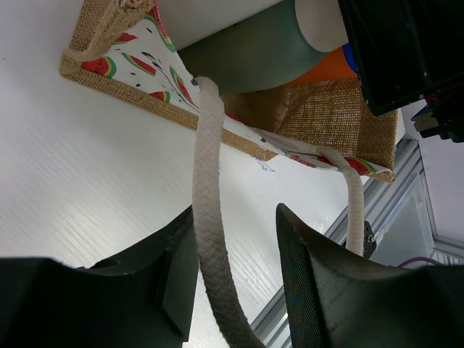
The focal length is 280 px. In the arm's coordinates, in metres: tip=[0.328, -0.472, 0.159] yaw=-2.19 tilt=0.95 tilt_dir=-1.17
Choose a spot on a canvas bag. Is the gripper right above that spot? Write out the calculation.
Canvas bag: pixel (121, 54)
Where the gripper would land: (151, 182)
Gap right in the image ≈ -0.034 m
Gap up in the image ≈ 0.095 m
Image right, in the arm's axes = (cos(yaw), sin(yaw)) = (cos(-2.19), sin(-2.19)) = (-0.580, -0.814)
Image up, in the arm's axes = (-sin(yaw), cos(yaw)) = (0.814, -0.580)
Move = gap right * image right + gap up * image up = -0.034 * (-0.580, -0.814) + 0.095 * (0.814, -0.580) = (0.097, -0.027) m
Goal = tip + move = (0.328, -0.472) + (0.097, -0.027) = (0.425, -0.499) m
Distance to move = sqrt(0.097^2 + (-0.027)^2) = 0.101 m
Lined up (within 0.02 m)? 0.101 >= 0.02, so no
